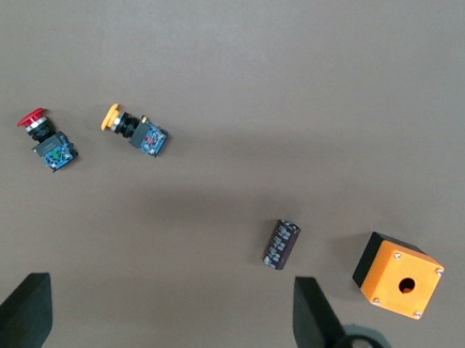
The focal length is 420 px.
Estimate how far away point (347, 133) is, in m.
0.549
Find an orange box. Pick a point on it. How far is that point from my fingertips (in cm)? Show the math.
Where the fingertips would meet: pixel (176, 286), depth ≈ 16.4 cm
Orange box: pixel (399, 277), depth ≈ 51.7 cm
Forward = object depth - fingertip depth = 51.7 - 16.4 = 35.3 cm
Right of the fingertips ≈ 25.7 cm
Down from the fingertips ≈ 11.8 cm
Straight-line distance = sqrt(forward^2 + right^2 + down^2) = sqrt(35.3^2 + 25.7^2 + 11.8^2) = 45.2 cm
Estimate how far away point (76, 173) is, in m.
0.551
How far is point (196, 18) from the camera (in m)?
0.522
